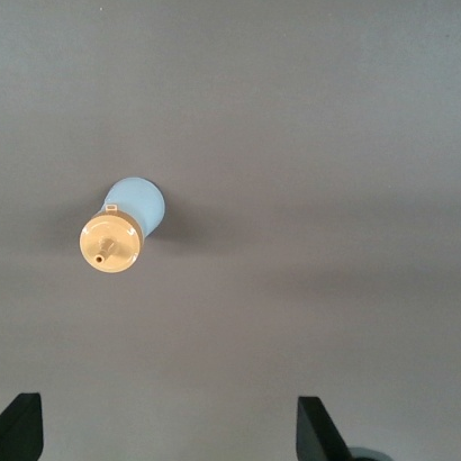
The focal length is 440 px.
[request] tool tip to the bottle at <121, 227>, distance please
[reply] 23.0 cm
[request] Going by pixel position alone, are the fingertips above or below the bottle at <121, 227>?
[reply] below
